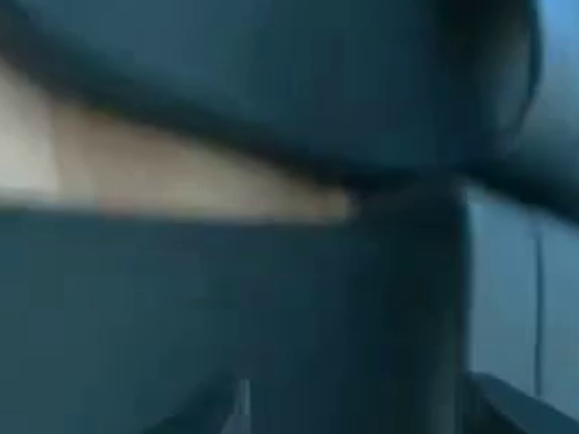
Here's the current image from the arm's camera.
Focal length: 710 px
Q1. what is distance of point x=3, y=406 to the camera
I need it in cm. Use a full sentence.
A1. The distance between the lens and point x=3, y=406 is 13.5 centimetres.

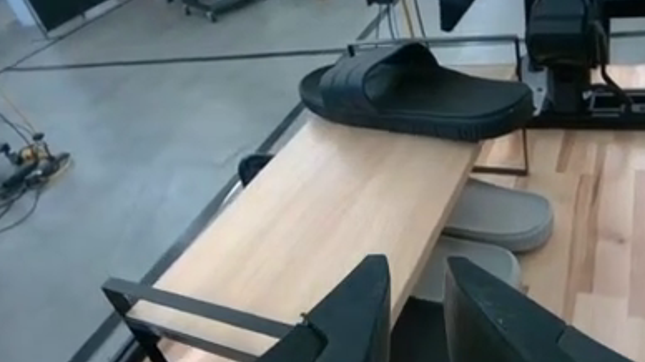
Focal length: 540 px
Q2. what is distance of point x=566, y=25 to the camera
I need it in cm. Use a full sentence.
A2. The distance between the lens and point x=566, y=25 is 59.4 centimetres.

